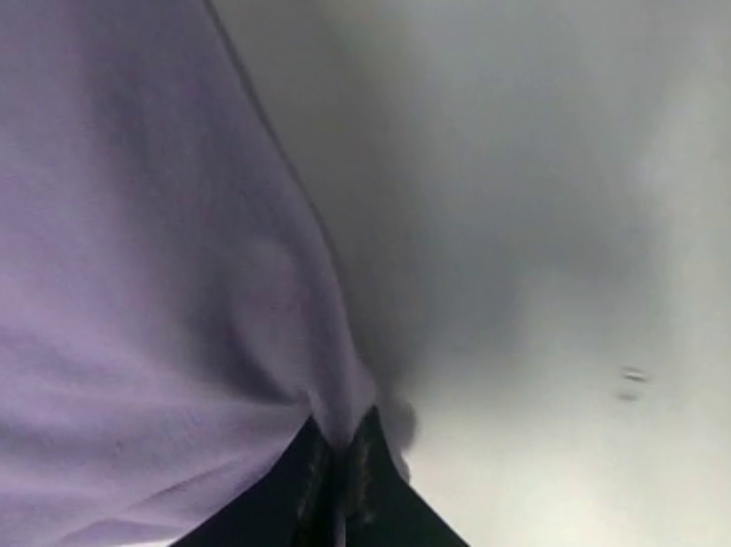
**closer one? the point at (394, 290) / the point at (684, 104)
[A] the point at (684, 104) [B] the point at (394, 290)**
[A] the point at (684, 104)

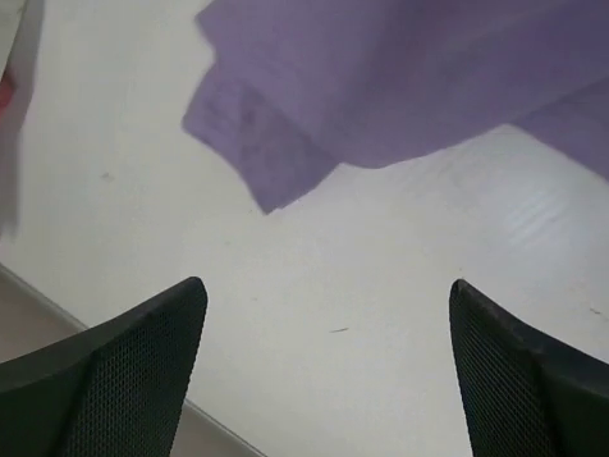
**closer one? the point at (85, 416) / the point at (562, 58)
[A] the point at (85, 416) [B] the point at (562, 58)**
[A] the point at (85, 416)

